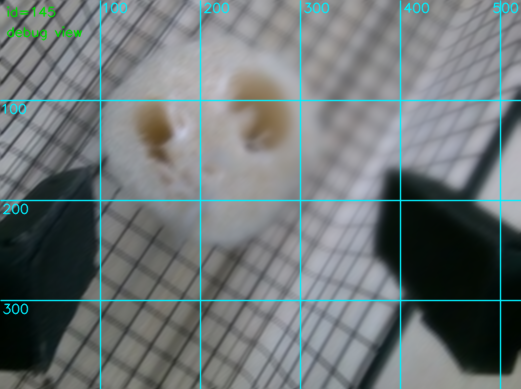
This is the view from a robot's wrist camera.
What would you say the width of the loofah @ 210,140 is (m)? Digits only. 0.06
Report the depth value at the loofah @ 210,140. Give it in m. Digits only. 0.11
